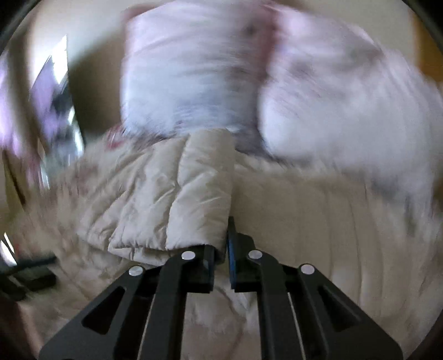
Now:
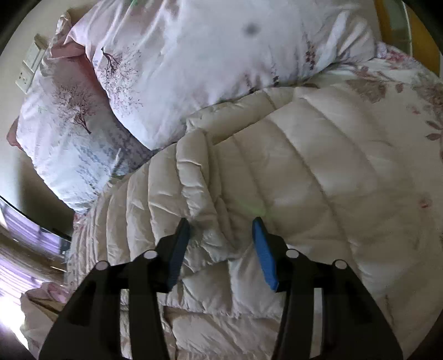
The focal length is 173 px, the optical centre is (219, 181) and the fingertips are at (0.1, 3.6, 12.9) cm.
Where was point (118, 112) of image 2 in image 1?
[273, 104]
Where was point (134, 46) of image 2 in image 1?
[328, 81]
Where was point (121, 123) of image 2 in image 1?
[259, 111]
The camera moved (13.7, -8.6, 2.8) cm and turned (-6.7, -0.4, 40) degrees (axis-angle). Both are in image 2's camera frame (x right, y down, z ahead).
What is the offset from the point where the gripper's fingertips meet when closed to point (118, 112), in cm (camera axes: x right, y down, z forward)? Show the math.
Match in image 1: (273, 104)
Lens distortion: too large to triangulate
Estimated depth ≈ 24.2 cm
Right of the camera ≈ -17.3 cm
Down from the camera ≈ -11.8 cm
From the fingertips = (right, down, depth) − fingertips = (-17.3, -11.8, 24.2) − (0.1, 3.6, 12.9) = (-17.4, -15.4, 11.3) cm
Between the fingers? no
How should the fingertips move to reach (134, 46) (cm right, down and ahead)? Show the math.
Match in image 1: (328, 81)
Lens distortion: too large to triangulate
Estimated depth ≈ 16.7 cm
Right of the camera ≈ -12.3 cm
Down from the camera ≈ -19.3 cm
From the fingertips = (right, down, depth) − fingertips = (-12.3, -19.3, 16.7) − (0.1, 3.6, 12.9) = (-12.4, -22.9, 3.8) cm
Between the fingers? no
